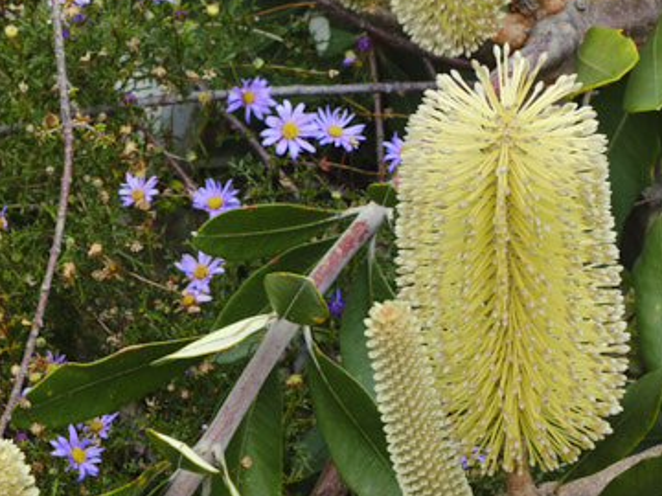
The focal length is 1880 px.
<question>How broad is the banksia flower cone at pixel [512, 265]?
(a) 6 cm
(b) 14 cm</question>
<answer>a</answer>
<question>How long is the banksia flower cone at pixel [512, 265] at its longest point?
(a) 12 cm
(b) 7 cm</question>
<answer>a</answer>
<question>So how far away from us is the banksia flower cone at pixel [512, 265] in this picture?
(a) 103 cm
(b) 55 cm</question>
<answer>b</answer>
